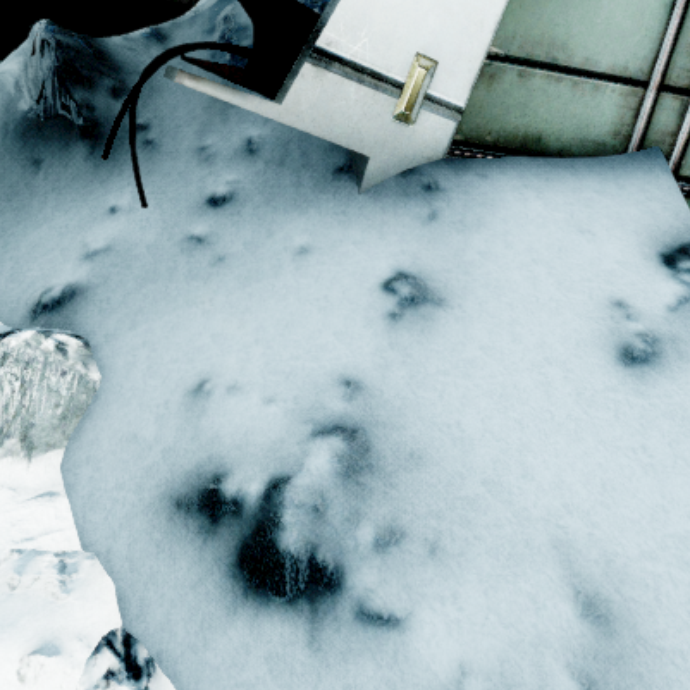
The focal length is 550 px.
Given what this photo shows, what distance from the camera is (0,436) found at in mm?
1755

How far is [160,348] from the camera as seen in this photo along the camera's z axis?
2.02m

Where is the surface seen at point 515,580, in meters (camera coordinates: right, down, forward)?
(0.37, 0.51, 1.34)

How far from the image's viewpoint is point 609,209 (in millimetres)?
2277

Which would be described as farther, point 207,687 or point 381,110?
point 381,110

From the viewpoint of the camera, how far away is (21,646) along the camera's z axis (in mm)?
1295

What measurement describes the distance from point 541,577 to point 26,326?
2044 mm

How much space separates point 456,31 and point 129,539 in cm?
216

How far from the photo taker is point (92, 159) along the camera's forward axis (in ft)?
9.17

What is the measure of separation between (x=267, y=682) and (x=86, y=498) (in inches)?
30.6

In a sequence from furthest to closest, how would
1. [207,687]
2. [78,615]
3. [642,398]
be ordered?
[642,398] > [78,615] > [207,687]

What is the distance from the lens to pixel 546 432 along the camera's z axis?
1604 mm

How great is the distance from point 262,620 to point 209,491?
1.13ft

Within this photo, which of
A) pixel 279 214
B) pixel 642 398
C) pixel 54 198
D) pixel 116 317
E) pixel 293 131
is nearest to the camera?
pixel 642 398

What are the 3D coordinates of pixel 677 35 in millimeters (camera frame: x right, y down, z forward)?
(1419, -1340, 2351)

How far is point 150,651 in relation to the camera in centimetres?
139

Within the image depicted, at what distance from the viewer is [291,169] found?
7.96ft

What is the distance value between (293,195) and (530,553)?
1.63 meters

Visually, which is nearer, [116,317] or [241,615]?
[241,615]

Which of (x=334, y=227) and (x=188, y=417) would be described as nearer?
(x=188, y=417)

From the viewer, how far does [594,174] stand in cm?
244

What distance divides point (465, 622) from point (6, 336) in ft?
5.61

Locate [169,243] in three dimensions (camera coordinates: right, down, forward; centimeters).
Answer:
(-78, -45, 234)
